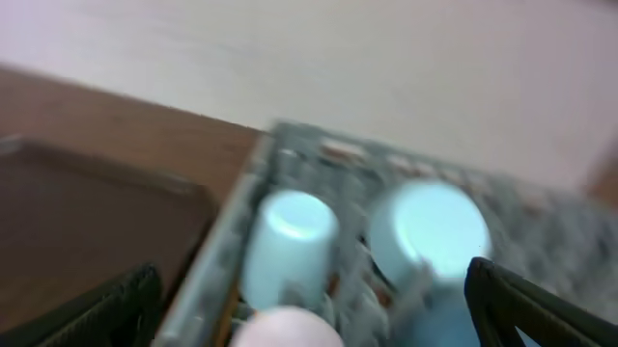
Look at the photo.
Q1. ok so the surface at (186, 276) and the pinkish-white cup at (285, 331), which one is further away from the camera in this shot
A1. The surface at (186, 276), by depth.

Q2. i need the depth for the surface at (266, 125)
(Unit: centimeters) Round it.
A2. About 62 cm from the camera.

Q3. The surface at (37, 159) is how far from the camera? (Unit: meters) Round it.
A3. Close to 0.38 m.

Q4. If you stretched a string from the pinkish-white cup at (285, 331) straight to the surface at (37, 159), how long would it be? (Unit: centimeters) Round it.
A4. roughly 40 cm

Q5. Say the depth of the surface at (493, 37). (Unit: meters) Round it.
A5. The camera is 0.52 m from the surface at (493, 37).

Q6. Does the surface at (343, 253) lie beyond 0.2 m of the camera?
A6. yep

